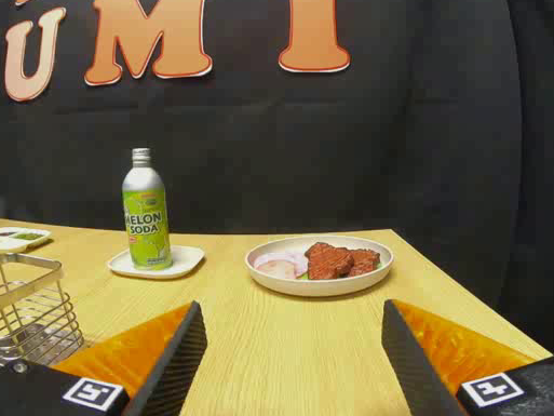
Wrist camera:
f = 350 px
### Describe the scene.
A light wooden table stands before a black backdrop with large orange letters on it. On the table are a green and silver melon soda bottle on a small white plate, a larger pale plate of reddish-brown food, and a wire basket at the left. The gripper's two orange and black fingers show at the bottom of the view.

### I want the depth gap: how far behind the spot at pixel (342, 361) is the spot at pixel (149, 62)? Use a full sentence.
Seen from the camera, the spot at pixel (149, 62) lies further off than the spot at pixel (342, 361) by about 50.5 centimetres.

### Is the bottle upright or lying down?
The bottle is standing upright with its cap on.

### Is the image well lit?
Yes, the tabletop and the things on it are clearly lit, though the backdrop is dark.

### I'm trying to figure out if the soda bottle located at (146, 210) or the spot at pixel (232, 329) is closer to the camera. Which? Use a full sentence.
Comparing how far the soda bottle located at (146, 210) and the spot at pixel (232, 329) are from the camera, the nearer is the spot at pixel (232, 329).

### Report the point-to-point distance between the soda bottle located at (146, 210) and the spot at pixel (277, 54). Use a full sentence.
distance from the soda bottle located at (146, 210) to the spot at pixel (277, 54) is roughly 49.8 centimetres

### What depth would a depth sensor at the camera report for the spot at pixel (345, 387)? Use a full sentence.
The spot at pixel (345, 387) has a depth from the camera of 19.9 centimetres.

